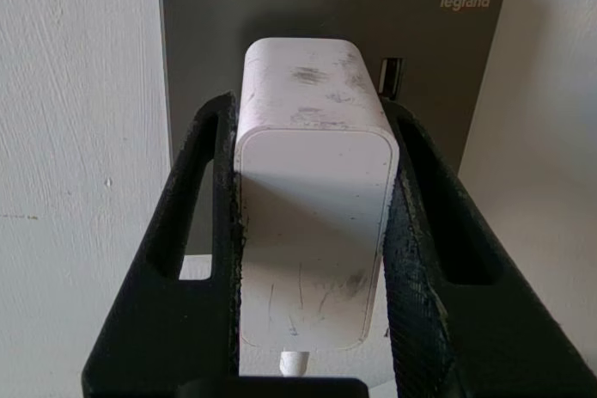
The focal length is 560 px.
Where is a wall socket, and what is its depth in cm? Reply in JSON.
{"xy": [445, 45], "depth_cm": 14.6}
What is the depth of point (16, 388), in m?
0.22
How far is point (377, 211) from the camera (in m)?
0.10
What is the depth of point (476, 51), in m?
0.15
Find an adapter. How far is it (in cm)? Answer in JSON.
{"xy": [315, 199], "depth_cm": 10.4}
